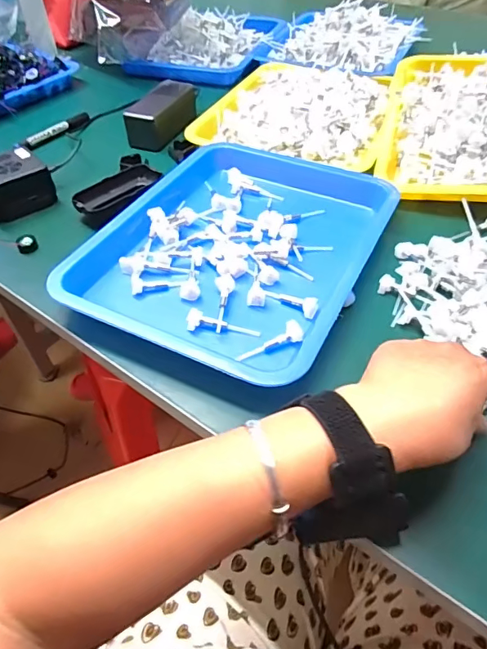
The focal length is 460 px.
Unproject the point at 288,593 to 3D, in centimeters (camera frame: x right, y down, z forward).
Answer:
(4.8, 29.0, 49.4)

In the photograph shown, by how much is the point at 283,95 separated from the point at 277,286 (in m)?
0.368

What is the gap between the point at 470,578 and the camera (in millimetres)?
286

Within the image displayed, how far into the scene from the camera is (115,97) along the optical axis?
91.2cm

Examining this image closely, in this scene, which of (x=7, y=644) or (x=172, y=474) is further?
(x=172, y=474)

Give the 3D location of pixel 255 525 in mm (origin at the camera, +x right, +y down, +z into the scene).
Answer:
(6, 101, 229)

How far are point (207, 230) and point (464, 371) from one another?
1.042ft

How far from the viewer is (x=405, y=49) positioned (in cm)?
84.1

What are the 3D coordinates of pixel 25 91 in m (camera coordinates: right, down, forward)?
(-0.368, -0.394, 0.773)

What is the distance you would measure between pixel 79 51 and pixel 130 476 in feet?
3.480

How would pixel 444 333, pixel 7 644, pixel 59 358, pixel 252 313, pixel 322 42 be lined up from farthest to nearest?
pixel 59 358, pixel 322 42, pixel 252 313, pixel 444 333, pixel 7 644

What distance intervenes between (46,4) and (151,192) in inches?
26.96

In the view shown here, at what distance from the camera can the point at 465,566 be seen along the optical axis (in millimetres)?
291

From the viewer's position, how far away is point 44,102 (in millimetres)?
822

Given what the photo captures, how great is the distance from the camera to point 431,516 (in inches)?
12.26

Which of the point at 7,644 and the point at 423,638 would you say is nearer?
the point at 7,644

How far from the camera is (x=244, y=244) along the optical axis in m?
0.487

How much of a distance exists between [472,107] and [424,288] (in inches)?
11.05

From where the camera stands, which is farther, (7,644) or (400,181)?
(400,181)

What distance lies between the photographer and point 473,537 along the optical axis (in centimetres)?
30.3

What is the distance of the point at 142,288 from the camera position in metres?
0.453

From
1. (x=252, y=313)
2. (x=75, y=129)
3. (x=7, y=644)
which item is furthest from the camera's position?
(x=75, y=129)

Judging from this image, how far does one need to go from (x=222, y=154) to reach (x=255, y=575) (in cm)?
49.8
